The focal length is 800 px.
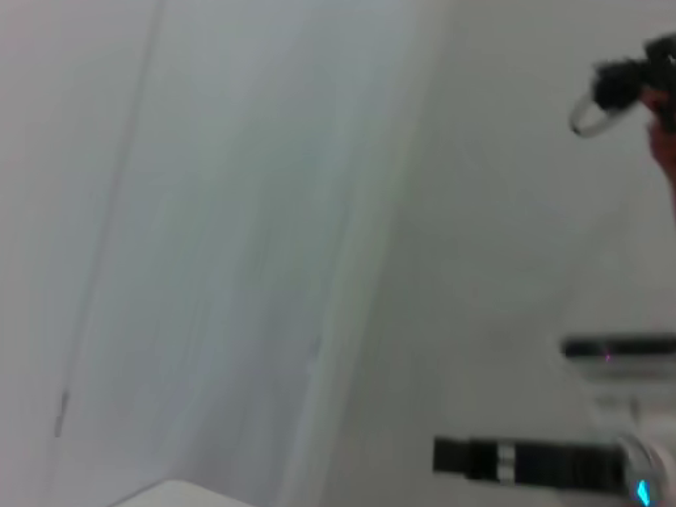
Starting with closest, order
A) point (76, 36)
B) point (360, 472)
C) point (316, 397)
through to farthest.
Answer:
1. point (76, 36)
2. point (316, 397)
3. point (360, 472)

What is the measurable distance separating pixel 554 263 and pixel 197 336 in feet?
3.291

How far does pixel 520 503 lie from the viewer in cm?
173.0

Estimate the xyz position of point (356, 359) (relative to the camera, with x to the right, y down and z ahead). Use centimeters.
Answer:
(4.1, 23.4, 176.0)

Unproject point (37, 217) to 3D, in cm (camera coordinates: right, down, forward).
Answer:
(-22.1, -2.7, 58.4)

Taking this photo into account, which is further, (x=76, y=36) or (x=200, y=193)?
(x=200, y=193)

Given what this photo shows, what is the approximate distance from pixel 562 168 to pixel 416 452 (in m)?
0.689

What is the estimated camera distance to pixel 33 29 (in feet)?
1.736

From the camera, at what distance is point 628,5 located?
1665mm

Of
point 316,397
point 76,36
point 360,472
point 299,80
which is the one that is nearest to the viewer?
point 76,36

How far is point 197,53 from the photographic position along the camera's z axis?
73.7cm

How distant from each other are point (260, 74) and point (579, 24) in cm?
103.1

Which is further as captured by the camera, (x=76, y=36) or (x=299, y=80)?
(x=299, y=80)

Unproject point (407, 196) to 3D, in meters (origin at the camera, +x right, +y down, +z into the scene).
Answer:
(0.153, -0.126, 1.770)

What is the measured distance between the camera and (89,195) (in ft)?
2.089

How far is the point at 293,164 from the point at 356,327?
691 mm

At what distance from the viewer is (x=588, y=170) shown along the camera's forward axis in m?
1.683

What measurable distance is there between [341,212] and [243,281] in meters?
0.373

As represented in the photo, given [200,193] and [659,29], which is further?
[659,29]

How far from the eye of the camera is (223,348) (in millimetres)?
997

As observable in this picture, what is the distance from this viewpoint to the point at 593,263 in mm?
1683

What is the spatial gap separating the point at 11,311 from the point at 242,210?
0.382 meters

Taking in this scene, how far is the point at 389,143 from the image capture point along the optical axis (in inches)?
59.04
